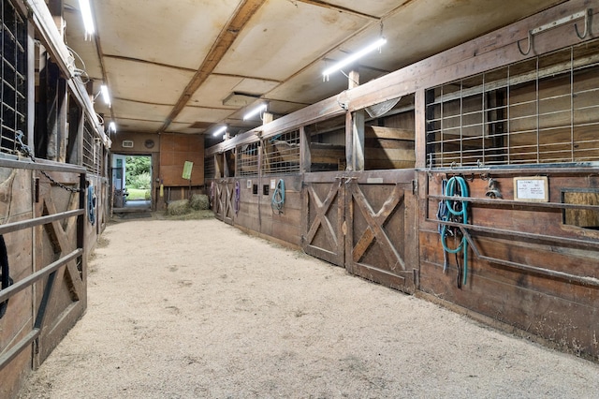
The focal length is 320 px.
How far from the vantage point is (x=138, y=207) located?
12.2m

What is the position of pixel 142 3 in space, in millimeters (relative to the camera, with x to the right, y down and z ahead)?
(-1499, -1875, 3086)

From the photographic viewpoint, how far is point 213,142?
12.0 meters

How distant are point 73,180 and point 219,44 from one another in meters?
2.36

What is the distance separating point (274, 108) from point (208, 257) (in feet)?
12.3

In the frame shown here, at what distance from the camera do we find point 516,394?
1.64 meters

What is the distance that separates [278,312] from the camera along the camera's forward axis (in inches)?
107

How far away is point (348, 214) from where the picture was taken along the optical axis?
4.02m

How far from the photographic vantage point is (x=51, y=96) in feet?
9.64

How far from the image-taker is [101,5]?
10.2 feet

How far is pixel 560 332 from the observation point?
204 centimetres

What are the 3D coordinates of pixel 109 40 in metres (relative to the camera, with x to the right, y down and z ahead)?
(-2.28, -1.91, 3.88)

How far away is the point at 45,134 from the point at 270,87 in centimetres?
353

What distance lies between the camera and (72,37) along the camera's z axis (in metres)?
3.80

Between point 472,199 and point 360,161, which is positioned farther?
point 360,161

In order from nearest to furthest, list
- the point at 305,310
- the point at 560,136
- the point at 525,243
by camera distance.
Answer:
the point at 525,243
the point at 305,310
the point at 560,136

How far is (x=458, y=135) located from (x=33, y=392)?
4688 millimetres

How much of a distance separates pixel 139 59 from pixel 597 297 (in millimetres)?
5359

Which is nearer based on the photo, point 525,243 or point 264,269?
point 525,243

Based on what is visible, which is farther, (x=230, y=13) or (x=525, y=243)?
(x=230, y=13)

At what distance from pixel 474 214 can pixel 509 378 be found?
119 centimetres

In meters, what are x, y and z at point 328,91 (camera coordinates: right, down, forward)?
(0.52, -1.99, 5.93)

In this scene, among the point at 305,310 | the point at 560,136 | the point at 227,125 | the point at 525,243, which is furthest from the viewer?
the point at 227,125
